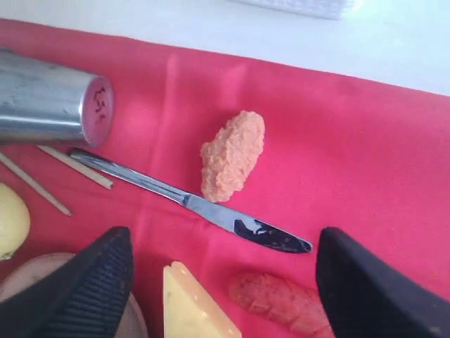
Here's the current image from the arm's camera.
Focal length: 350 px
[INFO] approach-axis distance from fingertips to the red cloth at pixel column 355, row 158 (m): 0.13
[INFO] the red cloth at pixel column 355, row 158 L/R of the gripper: right
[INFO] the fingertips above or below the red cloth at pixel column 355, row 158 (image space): below
